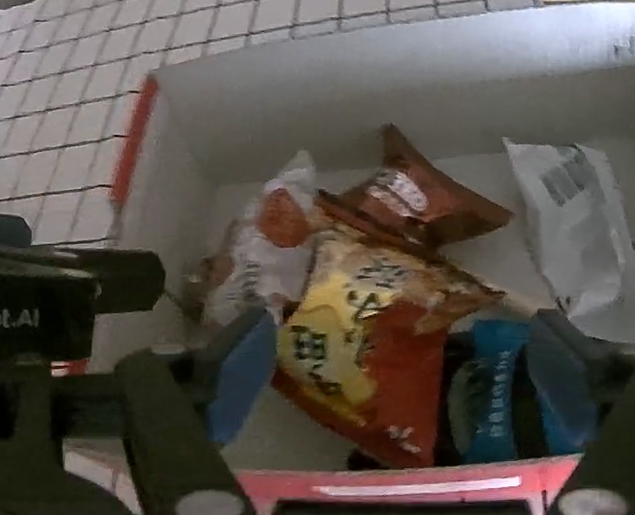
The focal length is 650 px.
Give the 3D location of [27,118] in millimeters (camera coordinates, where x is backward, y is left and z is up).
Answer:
(-535, 264, 116)

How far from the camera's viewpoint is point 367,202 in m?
0.316

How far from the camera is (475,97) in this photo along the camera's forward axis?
34.0 cm

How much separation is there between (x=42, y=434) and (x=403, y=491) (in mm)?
159

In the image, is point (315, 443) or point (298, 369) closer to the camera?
point (298, 369)

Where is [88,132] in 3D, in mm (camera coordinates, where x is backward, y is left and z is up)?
(-499, 188, 96)

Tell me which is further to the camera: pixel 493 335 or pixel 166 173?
pixel 166 173

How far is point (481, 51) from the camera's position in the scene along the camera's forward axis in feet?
1.028

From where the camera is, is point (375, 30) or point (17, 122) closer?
point (375, 30)

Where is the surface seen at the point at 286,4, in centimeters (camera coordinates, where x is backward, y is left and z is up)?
(-51.1, 2.9, 20.8)

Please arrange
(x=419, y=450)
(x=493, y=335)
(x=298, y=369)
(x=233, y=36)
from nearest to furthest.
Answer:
(x=419, y=450) < (x=298, y=369) < (x=493, y=335) < (x=233, y=36)

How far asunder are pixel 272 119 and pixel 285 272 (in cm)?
10.4

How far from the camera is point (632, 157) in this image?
34.4cm

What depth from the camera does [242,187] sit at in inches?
16.38

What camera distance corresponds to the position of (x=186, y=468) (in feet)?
0.224

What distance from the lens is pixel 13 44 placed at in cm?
61.2

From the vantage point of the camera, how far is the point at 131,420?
8.1cm

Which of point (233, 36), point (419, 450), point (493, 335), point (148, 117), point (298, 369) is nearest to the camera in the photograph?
point (419, 450)

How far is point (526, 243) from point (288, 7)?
29.3cm

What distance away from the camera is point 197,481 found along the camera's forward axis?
66 millimetres

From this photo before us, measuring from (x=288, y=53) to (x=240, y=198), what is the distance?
0.379ft

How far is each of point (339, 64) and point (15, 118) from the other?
0.360 meters

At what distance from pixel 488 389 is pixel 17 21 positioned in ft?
2.062
